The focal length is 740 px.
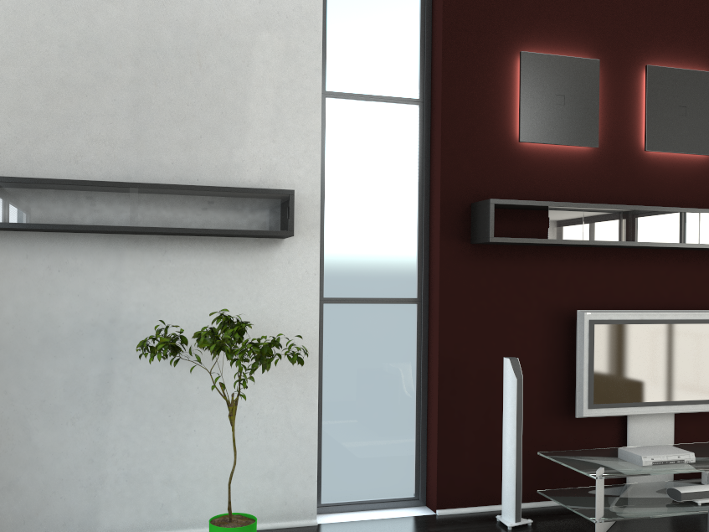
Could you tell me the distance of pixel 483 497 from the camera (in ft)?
18.0

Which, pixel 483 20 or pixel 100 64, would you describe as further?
pixel 483 20

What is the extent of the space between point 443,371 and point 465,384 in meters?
0.21

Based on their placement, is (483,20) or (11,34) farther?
(483,20)

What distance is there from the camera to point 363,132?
18.1ft

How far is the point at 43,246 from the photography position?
466 cm

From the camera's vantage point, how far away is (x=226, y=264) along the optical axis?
196 inches

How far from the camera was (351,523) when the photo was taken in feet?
16.9

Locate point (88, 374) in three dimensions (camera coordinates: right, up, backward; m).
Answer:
(-1.70, -0.70, -4.72)

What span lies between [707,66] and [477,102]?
2108 mm

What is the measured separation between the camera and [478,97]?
218 inches

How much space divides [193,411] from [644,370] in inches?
133

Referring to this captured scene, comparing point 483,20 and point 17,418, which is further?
point 483,20

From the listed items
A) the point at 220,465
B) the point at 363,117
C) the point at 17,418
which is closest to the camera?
the point at 17,418

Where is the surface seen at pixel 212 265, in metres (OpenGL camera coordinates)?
(-0.95, 0.01, -4.96)

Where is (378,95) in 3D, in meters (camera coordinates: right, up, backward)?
(0.18, 1.27, -5.54)

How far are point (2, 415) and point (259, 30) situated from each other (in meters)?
3.00

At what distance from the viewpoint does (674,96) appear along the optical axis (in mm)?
5970

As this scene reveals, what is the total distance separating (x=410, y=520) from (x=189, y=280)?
90.3 inches

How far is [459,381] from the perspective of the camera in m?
5.46

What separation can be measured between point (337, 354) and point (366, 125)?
5.59ft

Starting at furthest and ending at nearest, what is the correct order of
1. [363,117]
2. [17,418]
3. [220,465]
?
[363,117]
[220,465]
[17,418]

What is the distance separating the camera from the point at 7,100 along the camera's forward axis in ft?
15.2
